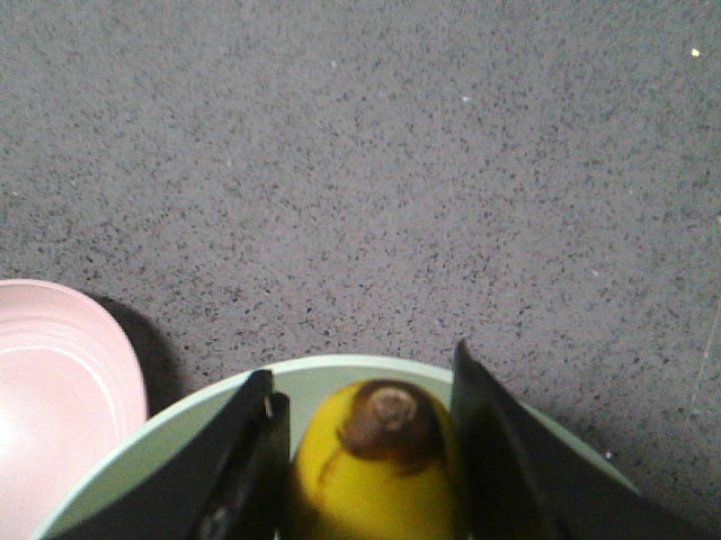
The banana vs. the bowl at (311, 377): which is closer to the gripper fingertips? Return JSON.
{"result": "banana"}
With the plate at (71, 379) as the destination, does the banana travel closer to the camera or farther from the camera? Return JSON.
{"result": "farther"}
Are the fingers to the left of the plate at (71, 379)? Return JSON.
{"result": false}
